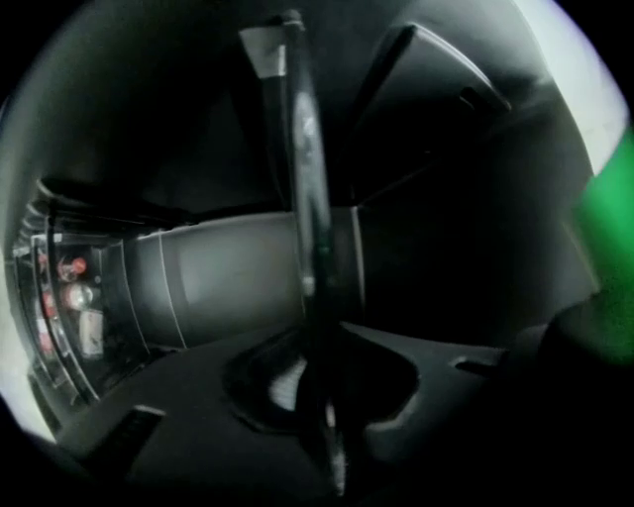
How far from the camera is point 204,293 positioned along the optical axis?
0.23 metres

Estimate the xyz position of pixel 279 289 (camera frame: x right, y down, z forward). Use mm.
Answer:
(-64, 63, 246)

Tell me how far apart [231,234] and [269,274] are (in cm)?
9.6

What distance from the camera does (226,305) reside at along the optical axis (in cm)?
23.3

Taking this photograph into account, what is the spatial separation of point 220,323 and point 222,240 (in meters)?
0.15

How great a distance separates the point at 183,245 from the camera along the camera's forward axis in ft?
0.72

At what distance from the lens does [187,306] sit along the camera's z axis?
0.22 metres

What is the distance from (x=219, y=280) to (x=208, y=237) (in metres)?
0.08

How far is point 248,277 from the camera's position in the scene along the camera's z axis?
23.8 cm

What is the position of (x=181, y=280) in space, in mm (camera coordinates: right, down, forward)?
(-254, 53, 221)

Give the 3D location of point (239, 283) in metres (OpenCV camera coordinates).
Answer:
(-0.133, 0.054, 0.236)

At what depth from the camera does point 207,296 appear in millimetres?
228

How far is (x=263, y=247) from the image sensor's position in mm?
241

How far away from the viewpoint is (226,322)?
23.4cm

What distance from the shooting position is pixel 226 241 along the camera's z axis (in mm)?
232
